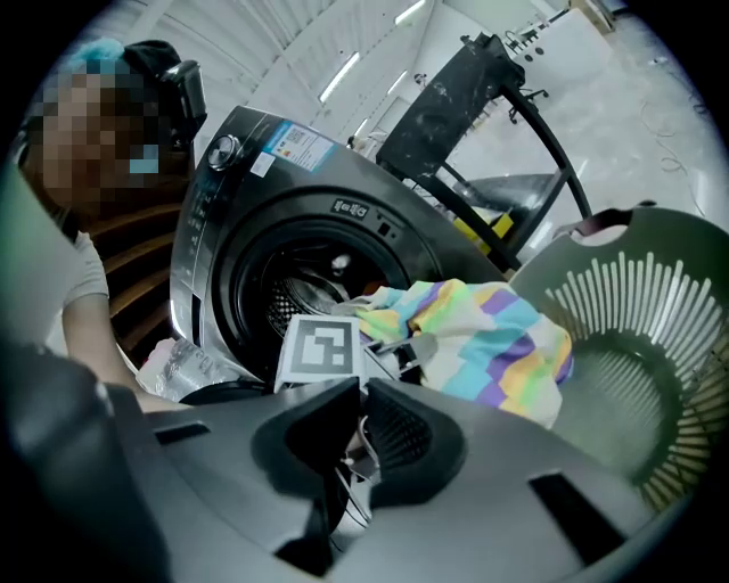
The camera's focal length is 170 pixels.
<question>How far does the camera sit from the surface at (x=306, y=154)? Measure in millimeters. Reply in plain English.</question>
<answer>The surface at (x=306, y=154) has a depth from the camera of 220 millimeters.</answer>
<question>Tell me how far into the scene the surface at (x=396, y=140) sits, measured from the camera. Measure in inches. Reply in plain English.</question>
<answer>From where the picture was taken, the surface at (x=396, y=140) is about 13 inches away.</answer>
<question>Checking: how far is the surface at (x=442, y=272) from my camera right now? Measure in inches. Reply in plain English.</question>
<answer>The distance between the lens and the surface at (x=442, y=272) is 12 inches.</answer>
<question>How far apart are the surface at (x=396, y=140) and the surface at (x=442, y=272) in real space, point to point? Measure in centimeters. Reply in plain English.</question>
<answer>The distance of the surface at (x=396, y=140) from the surface at (x=442, y=272) is about 33 centimeters.</answer>
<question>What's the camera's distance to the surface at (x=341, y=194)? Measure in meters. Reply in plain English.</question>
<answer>Relative to the camera, the surface at (x=341, y=194) sits at a depth of 0.25 meters.</answer>
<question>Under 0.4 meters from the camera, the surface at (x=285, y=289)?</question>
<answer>nope</answer>
